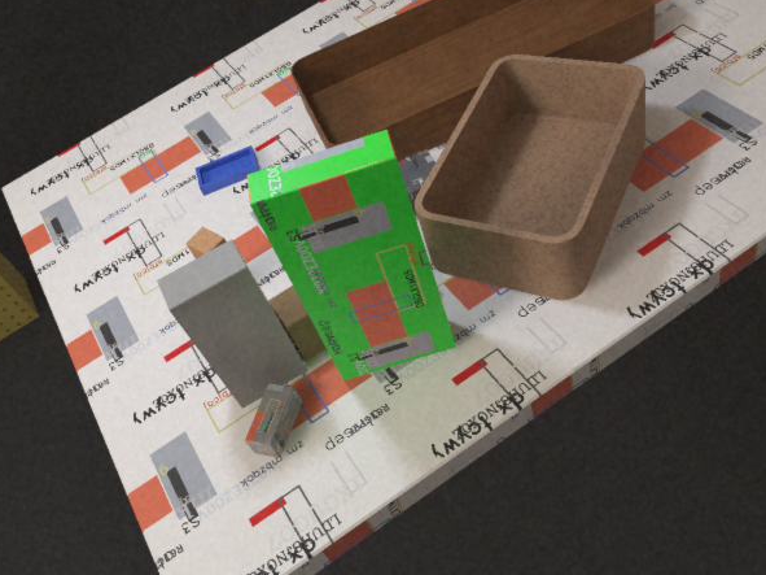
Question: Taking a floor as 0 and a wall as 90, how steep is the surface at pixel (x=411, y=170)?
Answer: ~0°.

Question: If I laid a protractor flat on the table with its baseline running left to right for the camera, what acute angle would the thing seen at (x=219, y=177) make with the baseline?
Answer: ~17°.

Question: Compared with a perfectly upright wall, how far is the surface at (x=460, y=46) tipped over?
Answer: ~90°.

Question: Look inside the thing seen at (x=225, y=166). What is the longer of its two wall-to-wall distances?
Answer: ~0.062 m.

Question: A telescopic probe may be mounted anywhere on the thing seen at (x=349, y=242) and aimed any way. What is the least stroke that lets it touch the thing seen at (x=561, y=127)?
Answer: ~0.048 m.

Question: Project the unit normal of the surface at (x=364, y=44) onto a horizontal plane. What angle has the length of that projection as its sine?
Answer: ~90°.

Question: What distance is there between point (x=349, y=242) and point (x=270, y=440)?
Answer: ~0.194 m.

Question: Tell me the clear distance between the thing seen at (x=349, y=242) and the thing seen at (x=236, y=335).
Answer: ~0.031 m.

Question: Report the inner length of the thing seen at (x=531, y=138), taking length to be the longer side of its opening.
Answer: ~0.211 m.

